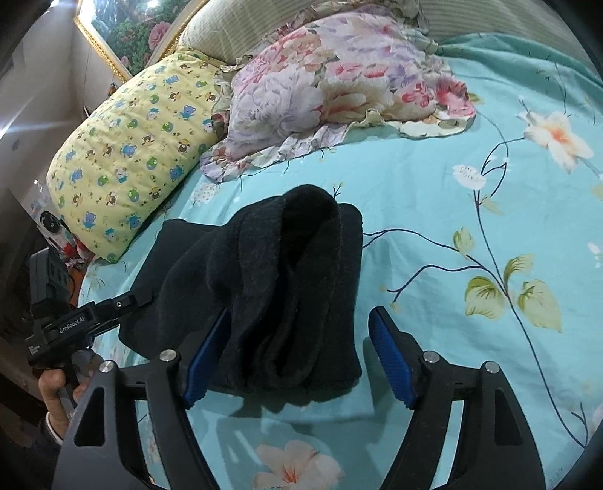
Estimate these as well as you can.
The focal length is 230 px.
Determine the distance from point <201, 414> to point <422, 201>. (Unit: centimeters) 27.1 cm
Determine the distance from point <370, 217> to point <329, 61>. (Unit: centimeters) 24.2 cm
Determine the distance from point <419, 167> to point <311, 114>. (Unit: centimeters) 17.8 cm
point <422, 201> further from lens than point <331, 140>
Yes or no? no
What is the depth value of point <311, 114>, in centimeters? 29.0 cm
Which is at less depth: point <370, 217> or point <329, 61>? point <370, 217>
